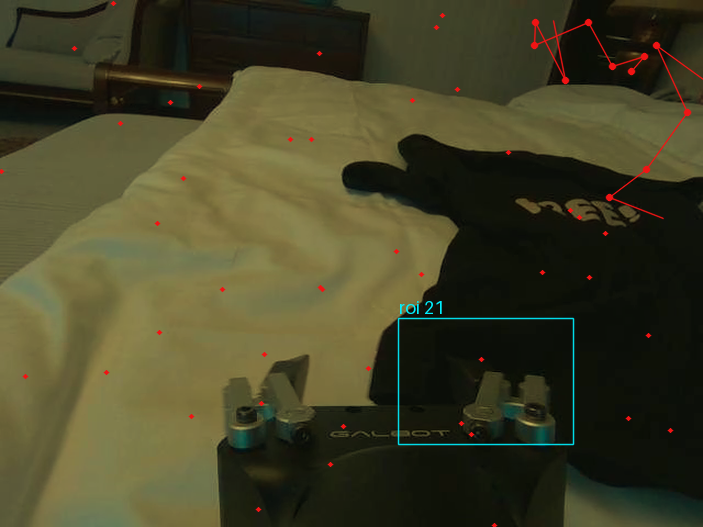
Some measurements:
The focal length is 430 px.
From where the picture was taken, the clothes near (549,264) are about 37.2 centimeters away.
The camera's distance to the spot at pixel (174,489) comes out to 18.8 centimeters.
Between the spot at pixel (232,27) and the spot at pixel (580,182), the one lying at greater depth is the spot at pixel (232,27).
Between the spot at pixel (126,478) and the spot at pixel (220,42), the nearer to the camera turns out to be the spot at pixel (126,478).
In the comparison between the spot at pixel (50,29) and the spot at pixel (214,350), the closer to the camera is the spot at pixel (214,350).
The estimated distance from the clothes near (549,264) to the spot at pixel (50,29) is 373.7 centimeters.
